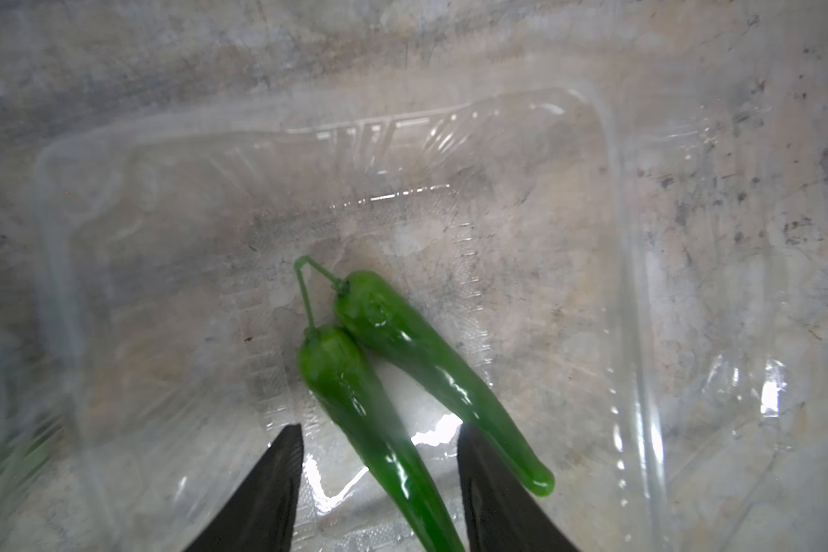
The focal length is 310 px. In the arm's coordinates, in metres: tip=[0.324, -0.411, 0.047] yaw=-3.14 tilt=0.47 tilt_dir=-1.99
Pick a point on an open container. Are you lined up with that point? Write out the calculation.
Open container: pixel (613, 239)
Going straight down, the gripper lands at: (378, 434)
Offset right in the image: about 0.114 m
Offset up in the image: about 0.062 m
Image right, in the arm's axes = (cos(yaw), sin(yaw)) = (cos(-3.14), sin(-3.14)) = (-1.000, -0.002)
Image up, in the arm's axes = (-sin(yaw), cos(yaw)) = (0.002, -1.000)
Move = offset right * image right + offset up * image up = 0.114 * (-1.000, -0.002) + 0.062 * (0.002, -1.000) = (-0.114, -0.062) m
New position = tip + move = (0.324, -0.411) + (-0.114, -0.062) = (0.210, -0.473) m
Distance to move = sqrt((-0.114)^2 + (-0.062)^2) = 0.130 m
Lined up (within 0.02 m)? 0.130 >= 0.02, so no
